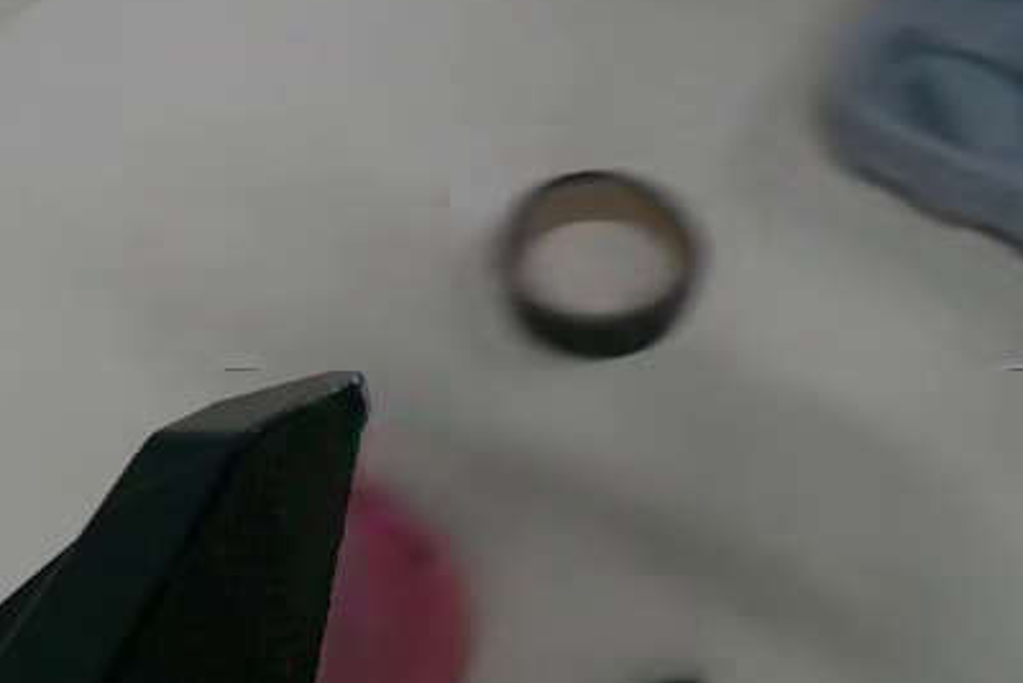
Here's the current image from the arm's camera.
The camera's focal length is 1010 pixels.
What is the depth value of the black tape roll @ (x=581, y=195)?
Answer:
22.3 cm
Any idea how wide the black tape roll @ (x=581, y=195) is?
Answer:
4.2 cm
